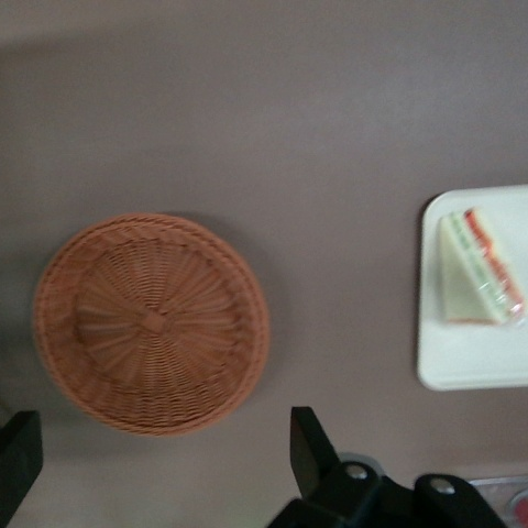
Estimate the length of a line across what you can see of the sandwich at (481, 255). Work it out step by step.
Physical span ≈ 14.9 cm
Edges: (479, 210), (485, 324)
Span in pixels = √((485 − 479)² + (324 − 210)²) = 114 px
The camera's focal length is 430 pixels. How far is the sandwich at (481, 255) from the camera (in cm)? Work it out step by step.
Distance = focal length × physical span / span in pixels = 430 × 14.9 / 114 = 56.2 cm
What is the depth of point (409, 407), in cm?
59.2
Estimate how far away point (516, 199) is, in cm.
51.4
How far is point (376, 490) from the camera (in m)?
0.10
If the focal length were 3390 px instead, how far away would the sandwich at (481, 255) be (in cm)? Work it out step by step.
Distance = focal length × physical span / span in pixels = 3390 × 14.9 / 114 = 443.1 cm
